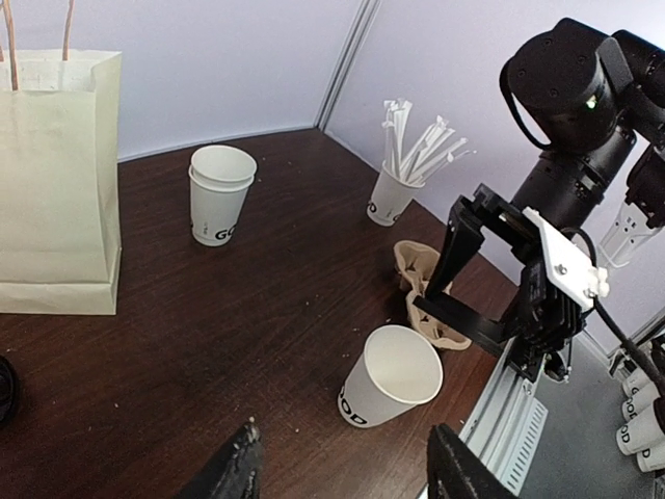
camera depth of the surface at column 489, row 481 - 60 millimetres
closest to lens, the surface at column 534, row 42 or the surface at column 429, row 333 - the surface at column 534, row 42
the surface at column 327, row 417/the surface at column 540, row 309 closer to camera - the surface at column 540, row 309
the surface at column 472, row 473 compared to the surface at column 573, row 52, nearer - the surface at column 472, row 473
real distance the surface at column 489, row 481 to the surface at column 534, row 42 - 216 millimetres
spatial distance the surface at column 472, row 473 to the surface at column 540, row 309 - 121 millimetres
